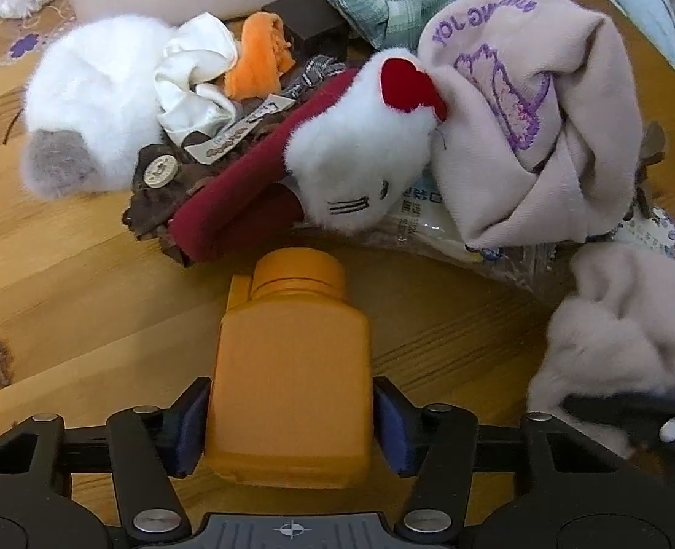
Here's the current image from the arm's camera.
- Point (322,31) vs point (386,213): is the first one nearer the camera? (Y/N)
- N
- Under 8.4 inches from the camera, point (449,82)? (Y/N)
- Y
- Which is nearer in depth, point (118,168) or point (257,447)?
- Point (257,447)
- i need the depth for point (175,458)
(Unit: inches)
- 3.6 inches
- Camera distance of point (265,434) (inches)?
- 4.4 inches
